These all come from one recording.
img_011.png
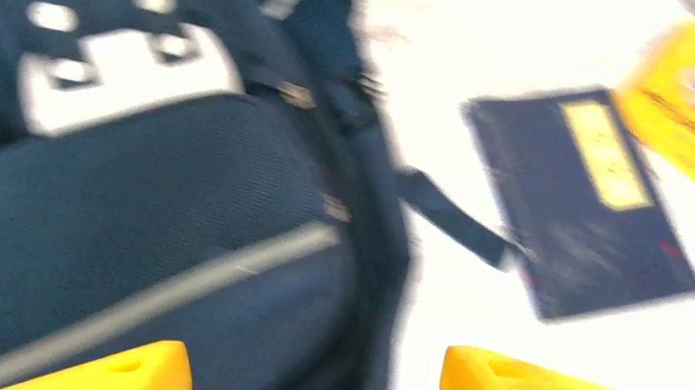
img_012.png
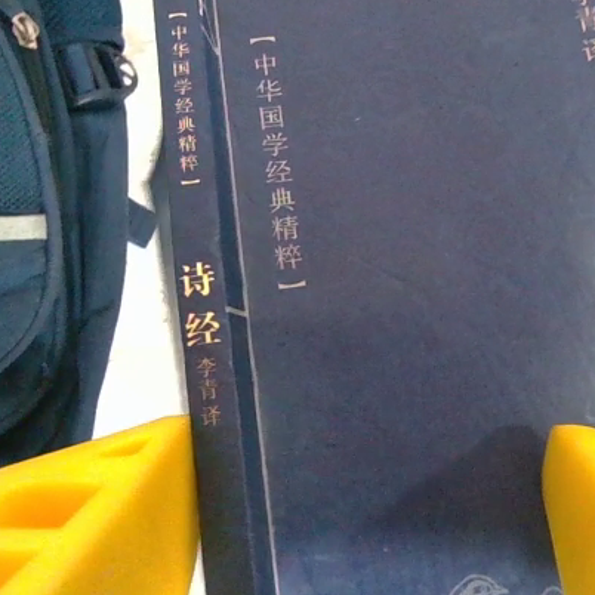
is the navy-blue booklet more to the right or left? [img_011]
right
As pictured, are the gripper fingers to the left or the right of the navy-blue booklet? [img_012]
left
